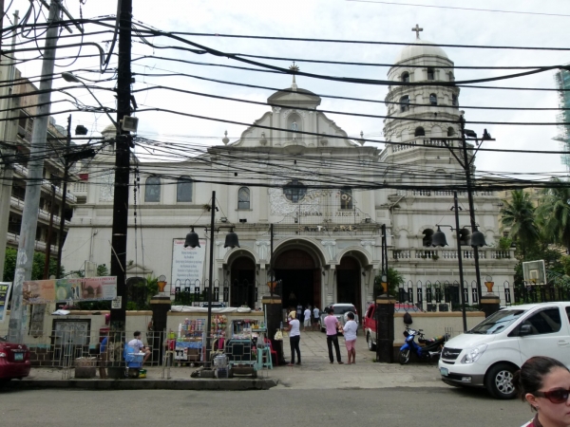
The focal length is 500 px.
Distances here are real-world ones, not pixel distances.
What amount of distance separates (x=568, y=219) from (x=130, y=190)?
3094 centimetres

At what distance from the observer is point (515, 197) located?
39.6m

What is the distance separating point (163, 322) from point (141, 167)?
1920cm

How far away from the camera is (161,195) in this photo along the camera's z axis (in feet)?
111

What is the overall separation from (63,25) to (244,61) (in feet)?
14.6

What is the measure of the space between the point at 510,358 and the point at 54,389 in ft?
33.7

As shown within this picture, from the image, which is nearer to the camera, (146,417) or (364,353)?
(146,417)

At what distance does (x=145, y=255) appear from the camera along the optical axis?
108ft

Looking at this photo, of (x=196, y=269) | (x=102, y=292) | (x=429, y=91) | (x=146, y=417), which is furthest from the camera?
(x=429, y=91)

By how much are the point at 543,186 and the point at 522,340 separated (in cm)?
494

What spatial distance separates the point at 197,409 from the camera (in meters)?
8.97

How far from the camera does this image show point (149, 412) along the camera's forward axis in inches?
341

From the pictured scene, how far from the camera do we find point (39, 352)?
1470 centimetres

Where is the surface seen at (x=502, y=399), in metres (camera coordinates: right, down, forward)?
(4.30, 3.68, 9.92)

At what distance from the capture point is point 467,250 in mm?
32812

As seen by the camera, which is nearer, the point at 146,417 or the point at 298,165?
the point at 146,417

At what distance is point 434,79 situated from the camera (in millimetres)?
38625

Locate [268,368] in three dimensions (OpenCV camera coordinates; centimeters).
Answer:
(-47, 437, 1409)

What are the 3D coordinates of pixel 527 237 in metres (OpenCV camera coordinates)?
(19.60, 1.96, 40.41)

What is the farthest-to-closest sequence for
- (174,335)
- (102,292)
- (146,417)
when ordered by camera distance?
(174,335) → (102,292) → (146,417)

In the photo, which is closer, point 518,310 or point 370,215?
point 518,310

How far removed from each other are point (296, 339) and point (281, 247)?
52.3ft

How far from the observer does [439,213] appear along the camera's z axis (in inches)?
1358
